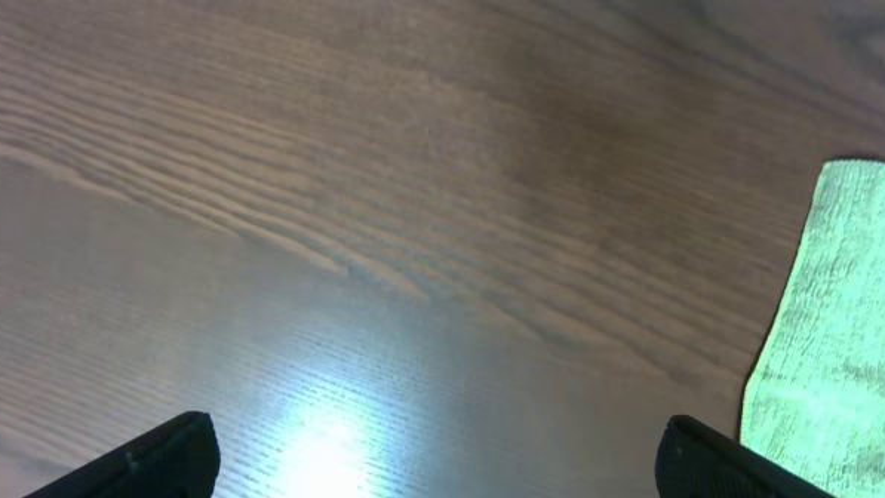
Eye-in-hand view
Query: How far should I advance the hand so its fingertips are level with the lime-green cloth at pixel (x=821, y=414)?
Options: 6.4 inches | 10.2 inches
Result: 6.4 inches
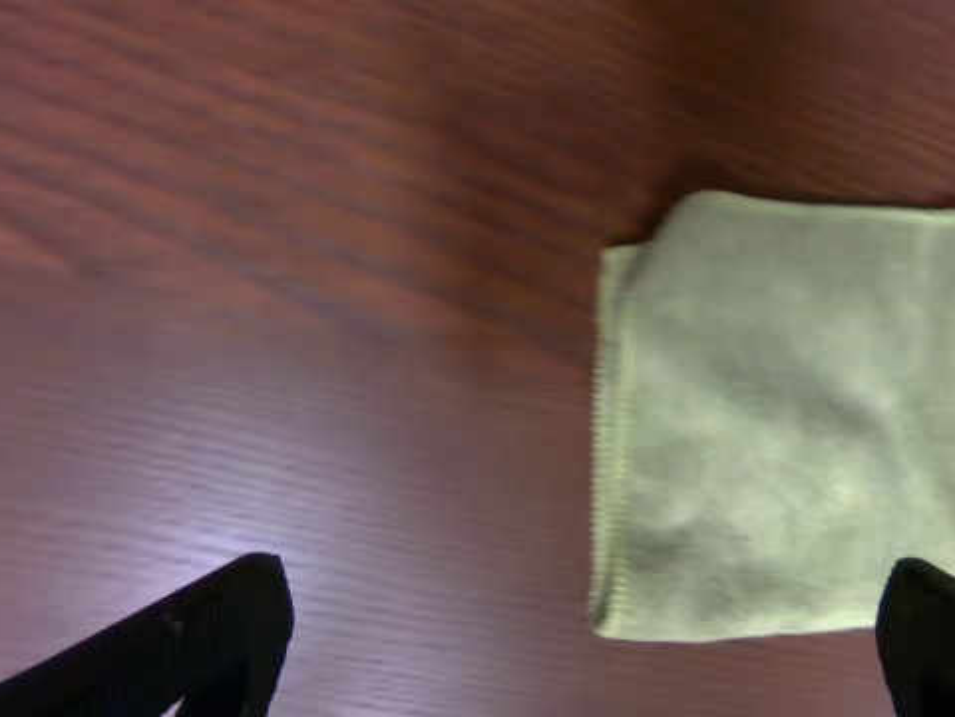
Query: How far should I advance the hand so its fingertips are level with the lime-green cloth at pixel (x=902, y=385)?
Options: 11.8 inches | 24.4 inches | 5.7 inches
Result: 5.7 inches
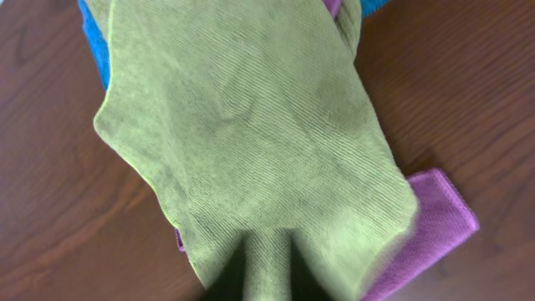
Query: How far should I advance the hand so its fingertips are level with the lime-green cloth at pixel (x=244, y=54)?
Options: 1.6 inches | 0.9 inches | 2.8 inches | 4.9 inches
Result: 4.9 inches
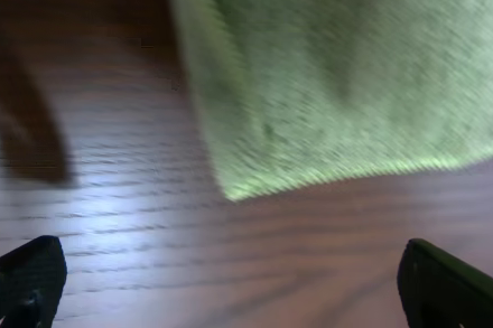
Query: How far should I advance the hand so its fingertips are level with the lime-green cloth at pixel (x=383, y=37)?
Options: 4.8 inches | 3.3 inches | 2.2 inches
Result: 2.2 inches
